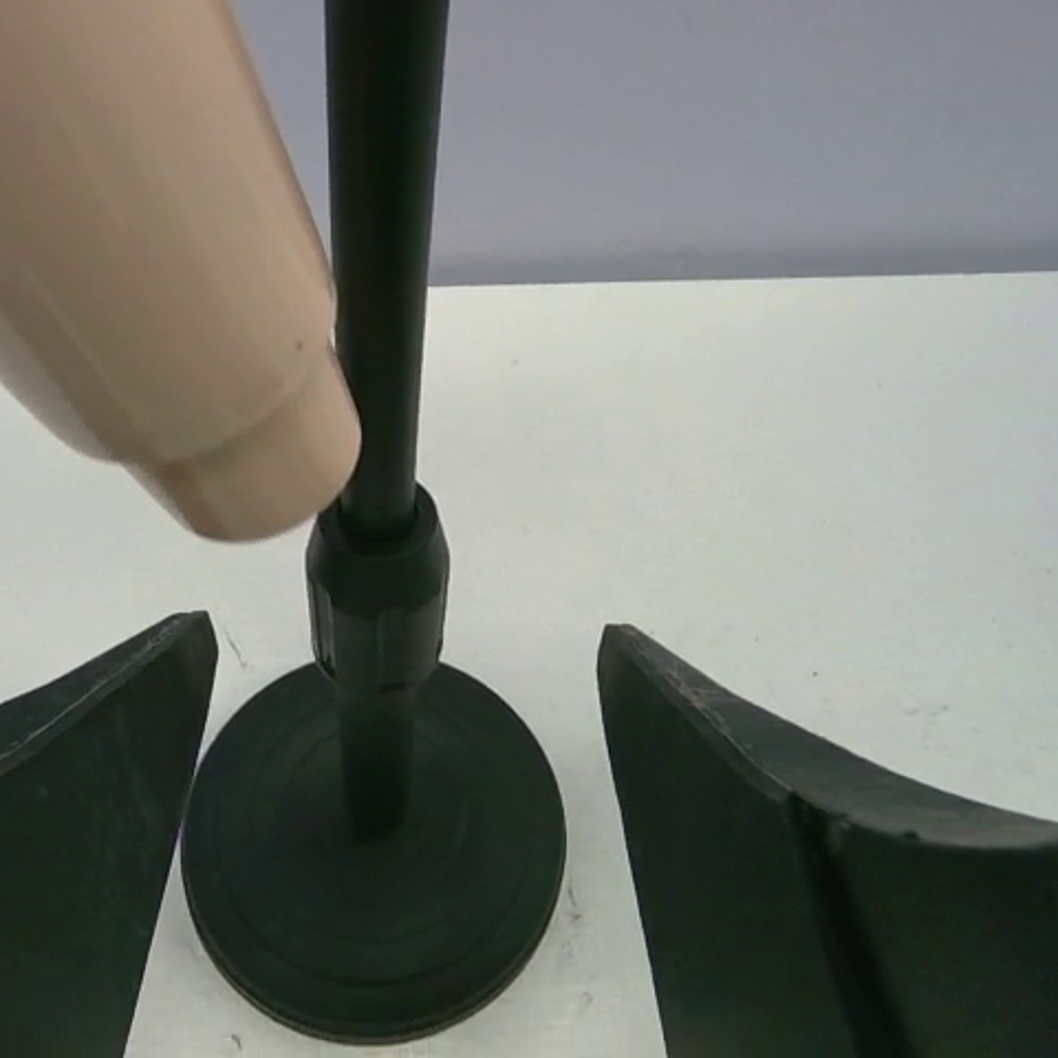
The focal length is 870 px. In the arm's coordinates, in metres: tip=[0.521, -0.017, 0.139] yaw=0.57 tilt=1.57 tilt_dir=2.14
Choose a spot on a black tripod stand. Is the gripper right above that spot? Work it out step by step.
Black tripod stand: at (378, 827)
Going straight down, the gripper lands at: (400, 638)
Error right in the picture ≈ -0.004 m
Error up in the picture ≈ 0.006 m, after correcting for the viewing angle (in raw pixels, the point is below the landing spot)
Picture right, in the arm's axes = (cos(yaw), sin(yaw)) = (cos(0.57), sin(0.57)) = (0.842, 0.540)
Picture up, in the arm's axes = (-sin(yaw), cos(yaw)) = (-0.540, 0.842)
Move = error right × picture right + error up × picture up = -0.004 × (0.842, 0.540) + 0.006 × (-0.540, 0.842) = (-0.007, 0.003) m
Target = tip + move = (0.521, -0.017) + (-0.007, 0.003) = (0.514, -0.014) m
Distance to move = √((-0.007)² + 0.003²) = 0.008 m
Lined up (within 0.02 m)? 0.008 < 0.02, so yes
